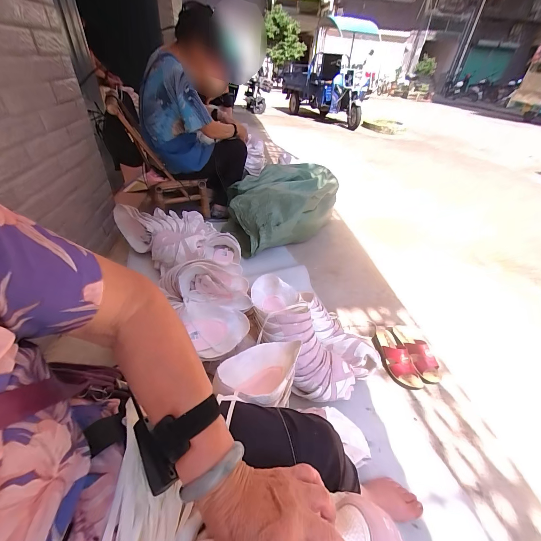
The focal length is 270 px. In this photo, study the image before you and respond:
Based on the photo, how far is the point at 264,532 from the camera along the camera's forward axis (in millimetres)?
215

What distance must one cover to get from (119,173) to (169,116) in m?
0.48

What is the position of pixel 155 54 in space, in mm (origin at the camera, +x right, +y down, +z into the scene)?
(-465, -870, 1079)

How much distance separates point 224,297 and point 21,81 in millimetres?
811

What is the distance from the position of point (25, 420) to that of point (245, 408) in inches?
10.81

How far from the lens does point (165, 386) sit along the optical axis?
0.25 meters

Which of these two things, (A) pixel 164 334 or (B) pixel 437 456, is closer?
(A) pixel 164 334

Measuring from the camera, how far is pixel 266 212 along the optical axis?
1.28 metres

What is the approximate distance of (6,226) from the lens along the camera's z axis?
18.1cm

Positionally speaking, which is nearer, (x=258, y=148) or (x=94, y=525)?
(x=94, y=525)

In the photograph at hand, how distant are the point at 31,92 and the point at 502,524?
5.400 ft

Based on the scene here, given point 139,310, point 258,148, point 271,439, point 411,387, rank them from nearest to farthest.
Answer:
point 139,310, point 271,439, point 411,387, point 258,148

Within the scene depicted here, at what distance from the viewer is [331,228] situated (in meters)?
1.69

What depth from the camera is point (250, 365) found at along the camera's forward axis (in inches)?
22.65

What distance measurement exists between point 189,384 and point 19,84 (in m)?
0.98

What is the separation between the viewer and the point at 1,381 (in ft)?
0.57

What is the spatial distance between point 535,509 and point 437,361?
0.39m

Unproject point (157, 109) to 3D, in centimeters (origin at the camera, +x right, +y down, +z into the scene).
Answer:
(-49.4, -70.7, 117.7)

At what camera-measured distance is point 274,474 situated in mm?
265

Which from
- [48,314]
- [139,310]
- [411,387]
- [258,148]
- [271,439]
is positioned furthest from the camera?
[258,148]

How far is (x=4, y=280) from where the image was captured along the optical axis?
17.4cm

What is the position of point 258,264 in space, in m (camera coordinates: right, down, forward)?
(-0.056, -0.028, 1.295)
